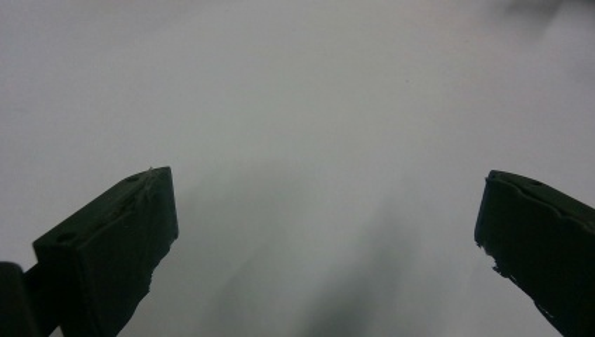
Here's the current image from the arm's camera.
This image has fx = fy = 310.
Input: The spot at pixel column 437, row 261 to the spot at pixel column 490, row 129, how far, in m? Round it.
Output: Somewhere around 0.11m.
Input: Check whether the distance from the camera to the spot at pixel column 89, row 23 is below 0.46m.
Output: yes
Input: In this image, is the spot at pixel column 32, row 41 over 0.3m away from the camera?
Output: no
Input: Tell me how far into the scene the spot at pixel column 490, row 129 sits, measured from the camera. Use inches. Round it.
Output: About 8in from the camera.
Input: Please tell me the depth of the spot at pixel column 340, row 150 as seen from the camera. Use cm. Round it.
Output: Close to 17cm.
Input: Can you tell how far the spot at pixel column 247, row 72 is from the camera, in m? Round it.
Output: About 0.20m from the camera.
